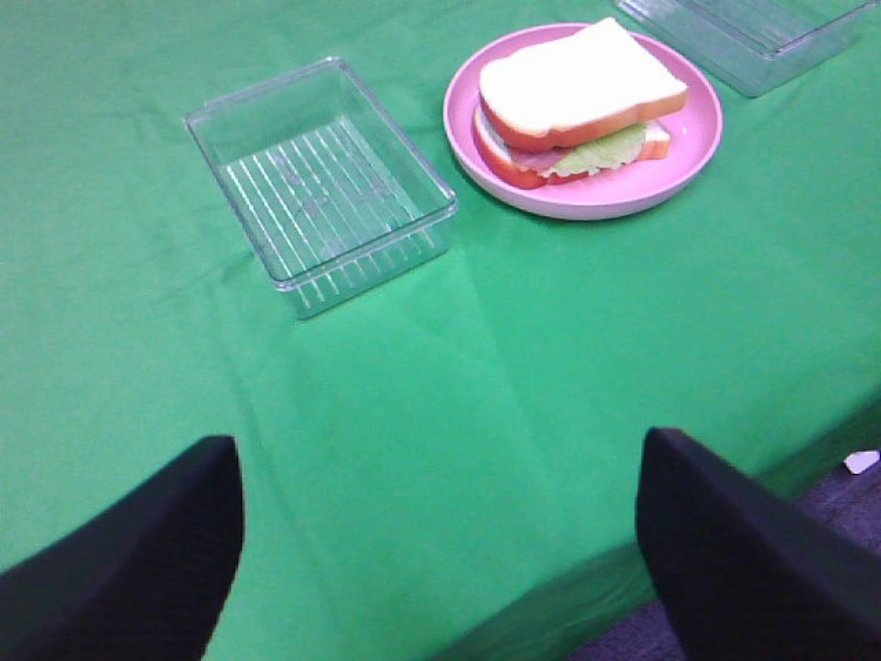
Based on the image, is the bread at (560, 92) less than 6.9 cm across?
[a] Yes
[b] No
b
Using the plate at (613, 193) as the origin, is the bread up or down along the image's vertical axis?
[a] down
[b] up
b
